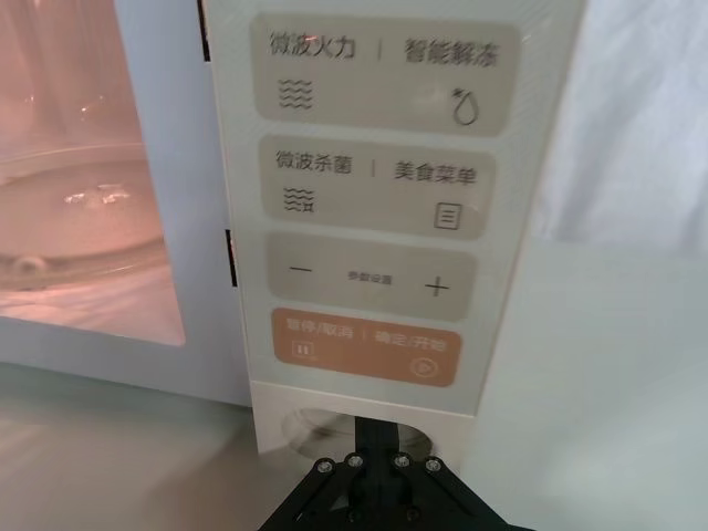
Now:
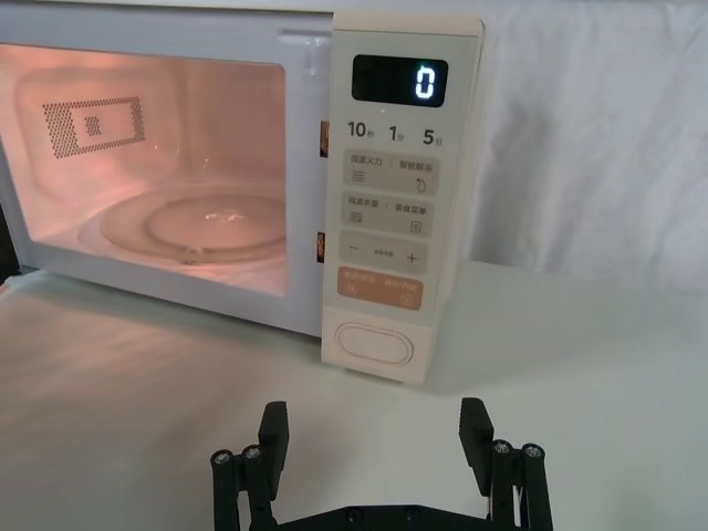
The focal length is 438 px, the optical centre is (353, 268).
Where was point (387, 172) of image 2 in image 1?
[373, 75]
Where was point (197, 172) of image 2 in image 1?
[70, 130]
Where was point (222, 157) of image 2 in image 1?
[107, 107]
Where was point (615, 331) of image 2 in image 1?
[694, 328]
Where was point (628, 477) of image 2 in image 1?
out of view
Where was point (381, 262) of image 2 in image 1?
[365, 298]
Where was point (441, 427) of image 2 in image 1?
out of view
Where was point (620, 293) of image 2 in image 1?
[673, 265]
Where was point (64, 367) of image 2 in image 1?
out of view
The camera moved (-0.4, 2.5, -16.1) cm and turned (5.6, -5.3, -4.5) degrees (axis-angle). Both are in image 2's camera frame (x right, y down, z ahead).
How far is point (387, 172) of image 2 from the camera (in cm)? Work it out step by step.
In image 1: (373, 75)
Lens distortion: small
With the camera's turn undone = (373, 75) rotated by (-5.6, 5.3, 4.5) degrees = (425, 126)
Shift in y = 126 - 172 = -46 px
Pixels from centre = 126 - 268 = -142 px
Depth = (focal length * move down - pixels from centre * move ahead) / shift = (438 * 2.5 - (-142) * (-16.1)) / (-46) = (1095 - 2286.2) / (-46) = -1191.2 / (-46) = 25.9 cm
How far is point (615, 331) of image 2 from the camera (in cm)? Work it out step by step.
In image 1: (694, 328)
Lens distortion: small
With the camera's turn undone = (694, 328) rotated by (-5.6, 5.3, 4.5) degrees = (765, 411)
Shift in x = 765 - 615 = 150 px
Pixels from centre = 765 - 353 = 412 px
Depth = (focal length * move right - pixels from centre * move ahead) / shift = (438 * (-0.4) - 412 * (-16.1)) / 150 = (-175.2 - (-6633.2)) / 150 = 6458 / 150 = 43.1 cm
